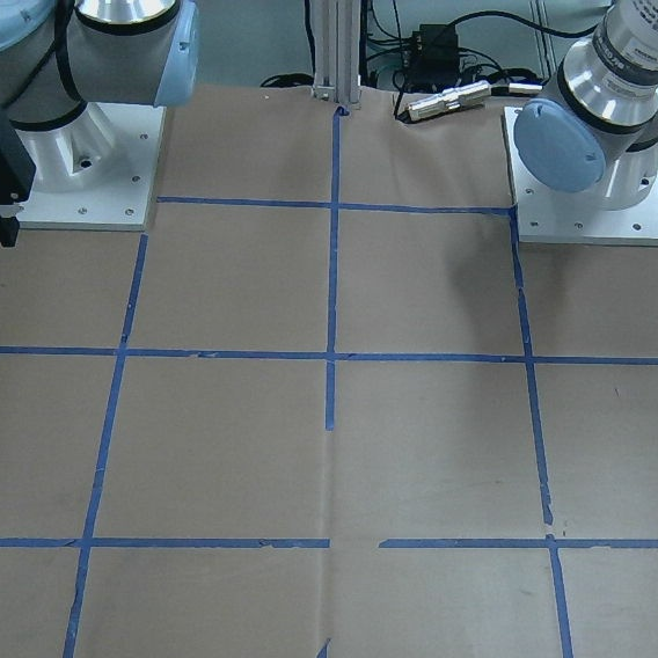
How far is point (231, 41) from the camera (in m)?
2.302
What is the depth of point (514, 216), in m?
1.086
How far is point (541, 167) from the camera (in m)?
0.934
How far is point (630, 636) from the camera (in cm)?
82.2
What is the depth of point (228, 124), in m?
1.159
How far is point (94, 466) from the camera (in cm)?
88.7
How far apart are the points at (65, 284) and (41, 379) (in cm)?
13.8
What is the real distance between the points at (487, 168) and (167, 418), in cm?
57.6
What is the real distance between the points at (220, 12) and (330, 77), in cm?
143.6
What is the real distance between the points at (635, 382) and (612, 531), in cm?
20.2
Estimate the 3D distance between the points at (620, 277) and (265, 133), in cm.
53.9
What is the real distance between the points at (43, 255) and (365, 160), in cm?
45.2
